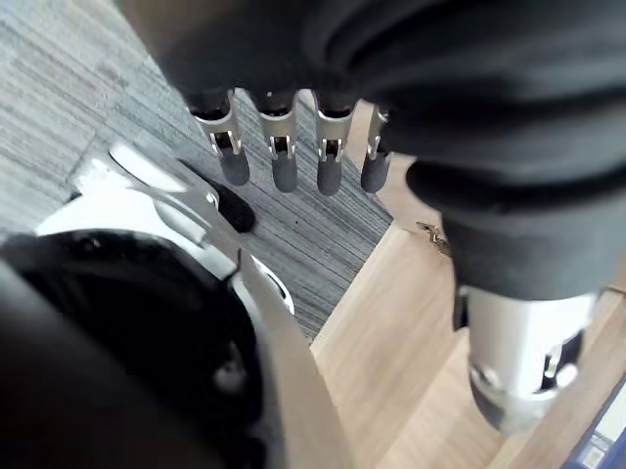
* **camera depth of the surface at x=53, y=123:** 476 millimetres
* **distant one of the surface at x=15, y=111, the surface at x=611, y=62:** The surface at x=15, y=111
* **the surface at x=158, y=405 distance from lens:** 86 millimetres
* **d(the surface at x=15, y=111, the surface at x=99, y=273):** 546 millimetres
